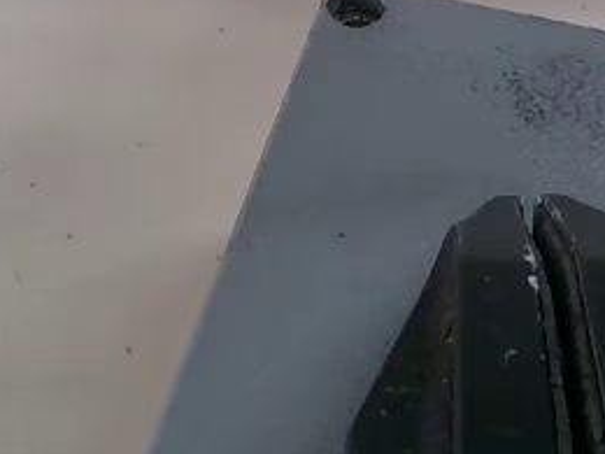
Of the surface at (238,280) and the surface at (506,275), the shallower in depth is the surface at (506,275).
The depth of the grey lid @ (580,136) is 11 centimeters.
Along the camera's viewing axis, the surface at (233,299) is 10 centimeters out.
